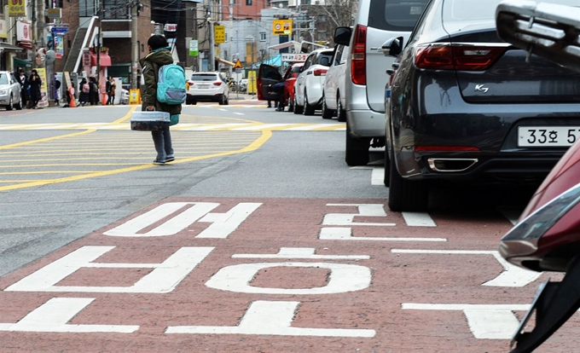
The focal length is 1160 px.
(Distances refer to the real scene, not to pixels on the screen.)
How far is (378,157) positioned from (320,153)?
3.43 ft

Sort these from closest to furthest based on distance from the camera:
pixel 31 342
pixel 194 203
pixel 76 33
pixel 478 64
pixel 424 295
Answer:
pixel 31 342, pixel 424 295, pixel 478 64, pixel 194 203, pixel 76 33

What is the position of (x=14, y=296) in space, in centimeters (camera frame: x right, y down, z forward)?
(-124, 54, 519)

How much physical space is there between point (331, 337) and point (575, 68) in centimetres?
198

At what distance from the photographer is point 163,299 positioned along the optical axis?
199 inches

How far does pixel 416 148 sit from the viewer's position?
289 inches

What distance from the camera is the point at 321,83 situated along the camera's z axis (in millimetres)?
28594

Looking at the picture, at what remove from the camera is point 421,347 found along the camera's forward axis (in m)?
4.13

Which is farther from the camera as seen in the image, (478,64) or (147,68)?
(147,68)

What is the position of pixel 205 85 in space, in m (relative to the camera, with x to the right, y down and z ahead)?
(-3.84, -4.16, 52.91)

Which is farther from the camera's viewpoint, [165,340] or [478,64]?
[478,64]

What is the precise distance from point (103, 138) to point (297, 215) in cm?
1186

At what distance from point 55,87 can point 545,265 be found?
174ft

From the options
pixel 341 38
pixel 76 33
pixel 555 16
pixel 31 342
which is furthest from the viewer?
pixel 76 33

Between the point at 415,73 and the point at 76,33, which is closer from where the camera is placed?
the point at 415,73

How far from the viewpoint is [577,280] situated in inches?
97.6

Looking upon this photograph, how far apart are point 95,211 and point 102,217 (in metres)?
0.49

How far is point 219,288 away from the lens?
5.34 meters

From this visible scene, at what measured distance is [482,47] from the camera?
23.3 feet

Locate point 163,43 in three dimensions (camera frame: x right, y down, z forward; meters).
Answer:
(-1.52, -1.60, 13.85)

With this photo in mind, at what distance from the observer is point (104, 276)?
5.70 meters

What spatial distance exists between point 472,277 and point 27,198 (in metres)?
5.31

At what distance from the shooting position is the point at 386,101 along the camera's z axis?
9.27 m
